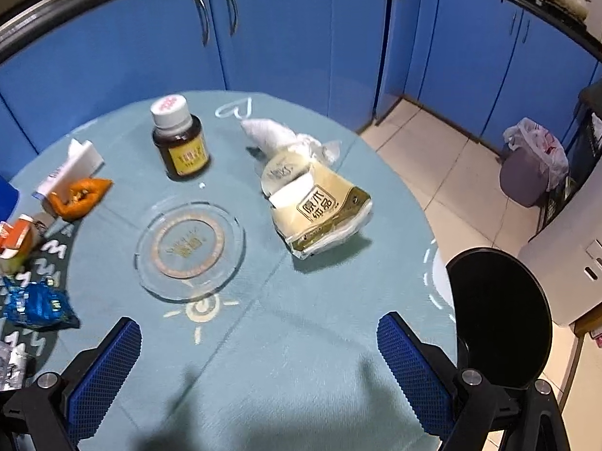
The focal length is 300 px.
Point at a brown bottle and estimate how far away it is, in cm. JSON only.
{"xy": [177, 136], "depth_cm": 22.2}
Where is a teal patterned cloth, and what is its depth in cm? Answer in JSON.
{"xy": [259, 410], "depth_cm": 14.8}
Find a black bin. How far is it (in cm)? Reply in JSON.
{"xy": [499, 302], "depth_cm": 37.0}
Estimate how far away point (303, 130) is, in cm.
28.4
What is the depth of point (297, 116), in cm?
30.1
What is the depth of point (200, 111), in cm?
32.6
